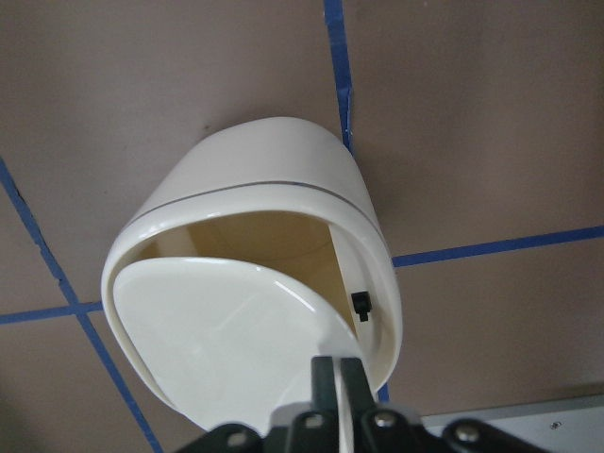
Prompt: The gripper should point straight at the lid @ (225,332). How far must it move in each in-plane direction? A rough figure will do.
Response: Left by 0.04 m, up by 0.01 m

